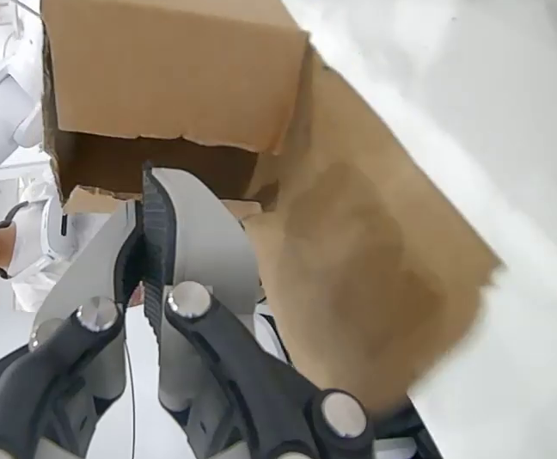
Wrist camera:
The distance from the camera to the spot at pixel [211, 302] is 83 millimeters.
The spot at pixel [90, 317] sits 80 millimeters from the camera.
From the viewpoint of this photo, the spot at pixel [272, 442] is 65 millimeters away.
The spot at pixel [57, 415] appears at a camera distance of 66 millimeters.
